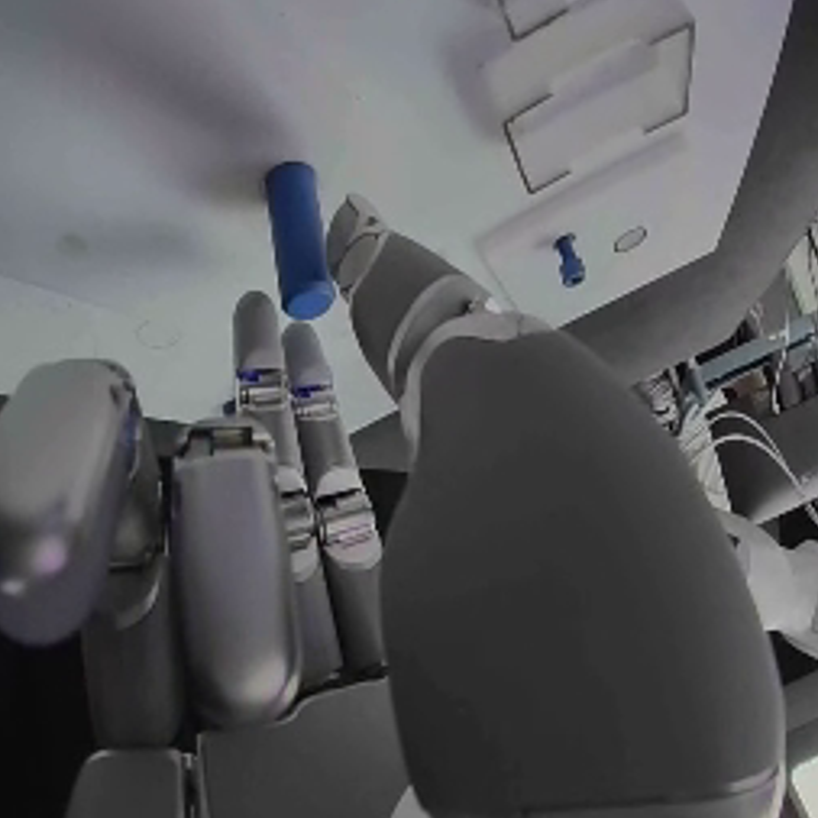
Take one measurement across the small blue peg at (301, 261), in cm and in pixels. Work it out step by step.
True span ~ 4.3 cm
Opposite edges: (286, 162), (311, 319)
Span in pixels = sqrt((311 - 286)**2 + (319 - 162)**2) = 159 px
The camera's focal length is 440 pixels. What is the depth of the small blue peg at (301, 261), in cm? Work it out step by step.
Depth = focal length * true span / span in pixels = 440 * 4.3 / 159 = 11.9 cm
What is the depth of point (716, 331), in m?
0.540
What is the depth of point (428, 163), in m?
0.155
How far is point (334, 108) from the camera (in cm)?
12.1
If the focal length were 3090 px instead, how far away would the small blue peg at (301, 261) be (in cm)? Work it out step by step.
Depth = focal length * true span / span in pixels = 3090 * 4.3 / 159 = 83.6 cm
